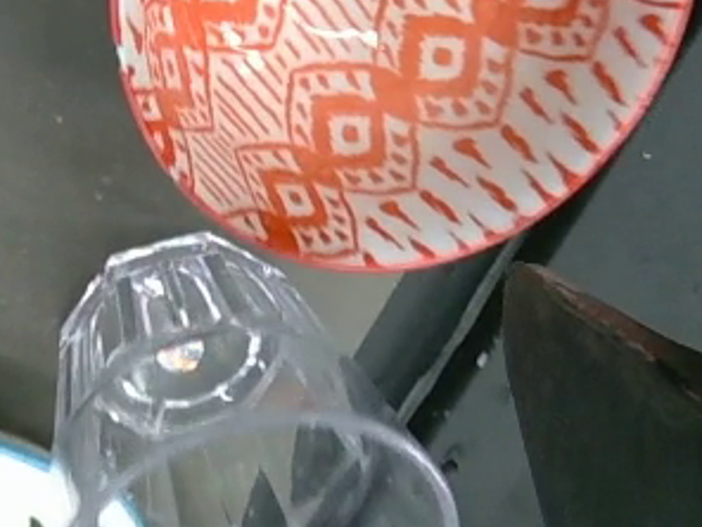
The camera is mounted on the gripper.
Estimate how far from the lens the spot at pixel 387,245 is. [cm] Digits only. 20
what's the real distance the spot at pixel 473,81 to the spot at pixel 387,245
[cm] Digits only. 5
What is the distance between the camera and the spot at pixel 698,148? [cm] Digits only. 28
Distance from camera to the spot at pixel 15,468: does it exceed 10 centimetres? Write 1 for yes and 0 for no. 1
